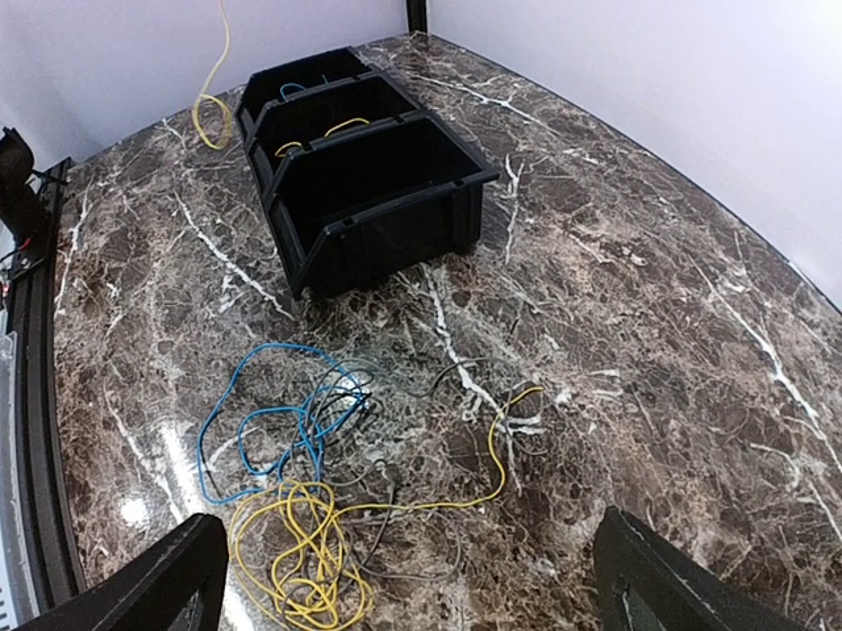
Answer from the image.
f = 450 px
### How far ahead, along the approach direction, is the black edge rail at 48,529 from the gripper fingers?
Depth-wise, along the approach, the black edge rail at 48,529 lies in front of the fingers by 92 mm.

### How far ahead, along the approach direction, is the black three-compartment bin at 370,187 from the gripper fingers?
Depth-wise, along the approach, the black three-compartment bin at 370,187 lies in front of the fingers by 378 mm.

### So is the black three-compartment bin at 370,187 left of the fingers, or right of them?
From the hand's current position, the black three-compartment bin at 370,187 is to the left.

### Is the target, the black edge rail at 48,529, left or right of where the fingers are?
Horizontally, the black edge rail at 48,529 is offset from the gripper to the left.

